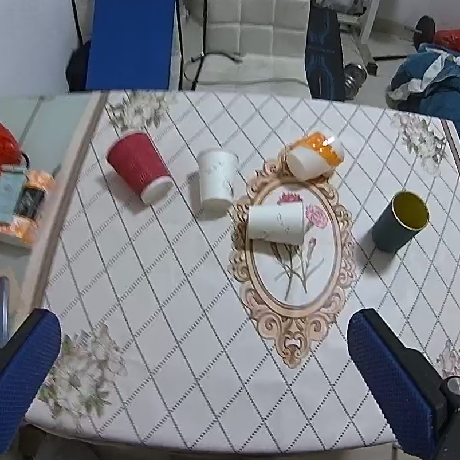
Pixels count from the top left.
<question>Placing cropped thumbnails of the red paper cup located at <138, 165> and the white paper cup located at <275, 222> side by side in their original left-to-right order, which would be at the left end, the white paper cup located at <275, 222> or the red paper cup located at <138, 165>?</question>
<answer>The red paper cup</answer>
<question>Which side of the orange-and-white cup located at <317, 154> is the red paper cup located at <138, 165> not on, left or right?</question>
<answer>Right</answer>
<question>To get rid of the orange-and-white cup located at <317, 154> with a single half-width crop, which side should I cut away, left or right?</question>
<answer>Right</answer>
